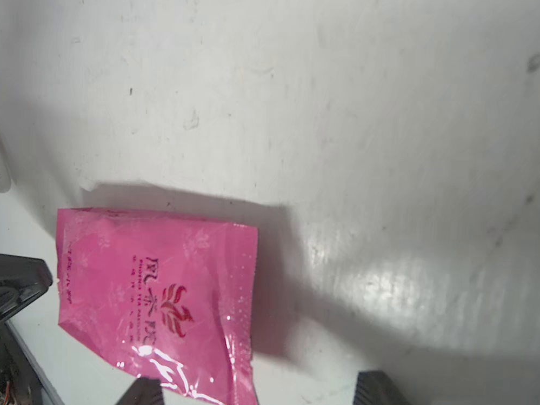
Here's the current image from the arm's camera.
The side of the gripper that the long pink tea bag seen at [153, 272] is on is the left.
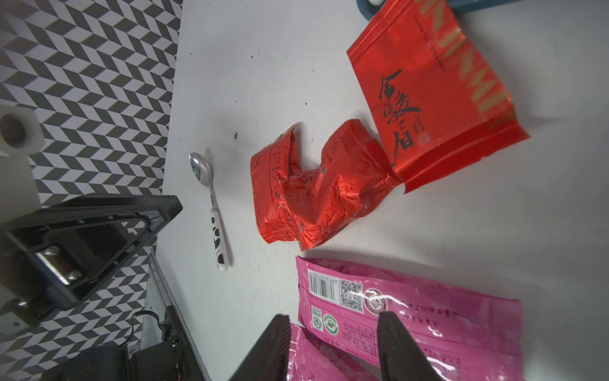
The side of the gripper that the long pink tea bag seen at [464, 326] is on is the right.
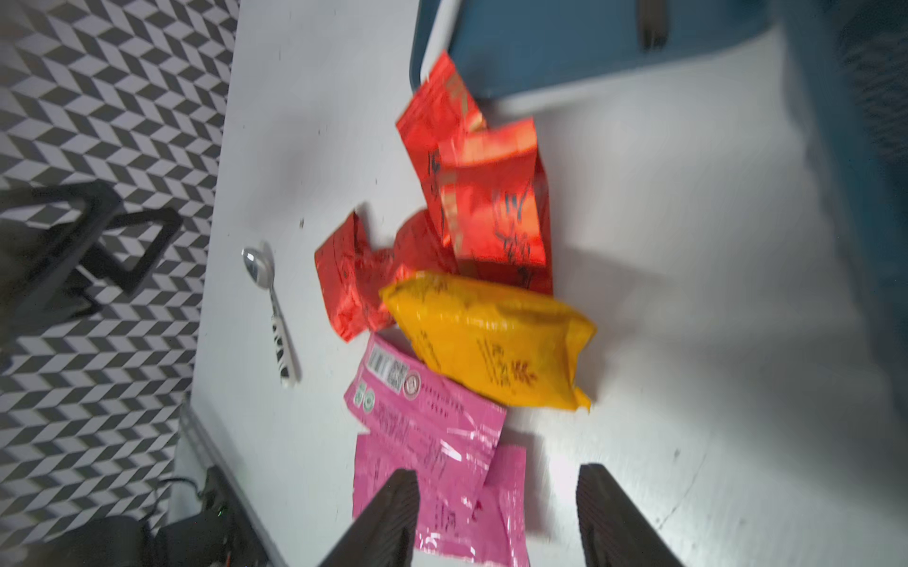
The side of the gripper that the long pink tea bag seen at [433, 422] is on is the left.
